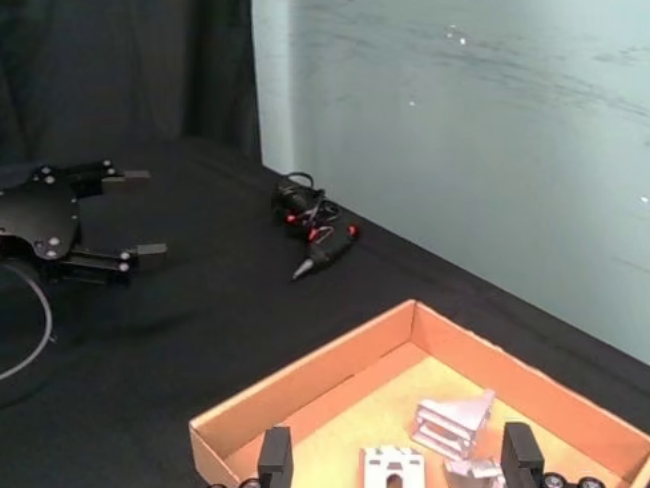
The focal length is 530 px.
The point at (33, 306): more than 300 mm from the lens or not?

yes

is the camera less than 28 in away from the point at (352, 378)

yes

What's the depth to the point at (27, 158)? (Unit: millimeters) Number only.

830

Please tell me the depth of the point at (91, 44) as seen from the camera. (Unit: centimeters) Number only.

81.4

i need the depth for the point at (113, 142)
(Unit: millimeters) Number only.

827

